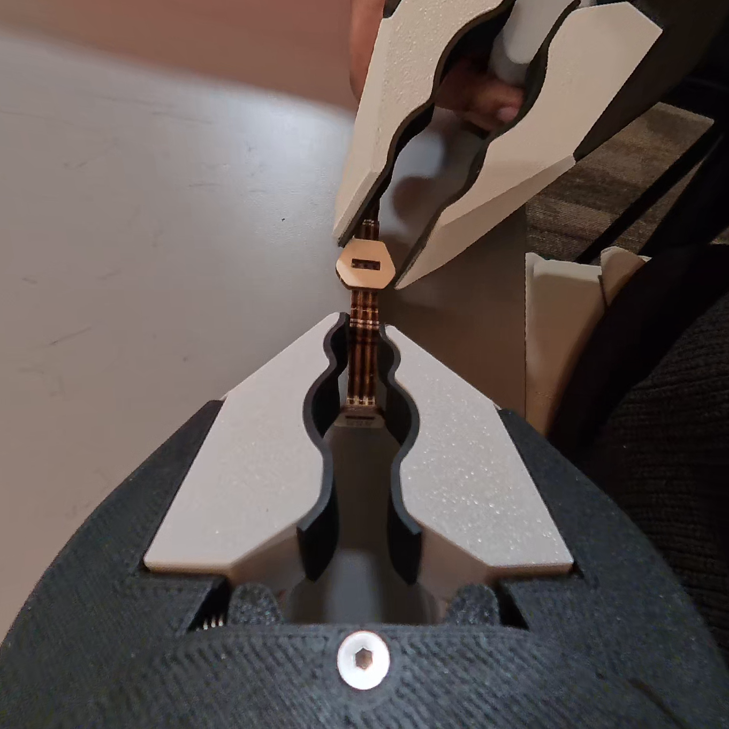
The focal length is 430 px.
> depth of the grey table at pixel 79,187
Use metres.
0.183 metres.
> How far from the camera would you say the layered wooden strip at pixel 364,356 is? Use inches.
Depth: 5.4 inches.
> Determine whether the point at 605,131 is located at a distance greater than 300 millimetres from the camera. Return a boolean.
false
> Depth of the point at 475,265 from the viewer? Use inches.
About 7.9 inches.
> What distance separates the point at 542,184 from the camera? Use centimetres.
It's 13.0 centimetres away.
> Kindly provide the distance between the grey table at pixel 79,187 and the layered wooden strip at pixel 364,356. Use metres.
Approximately 0.147 metres.
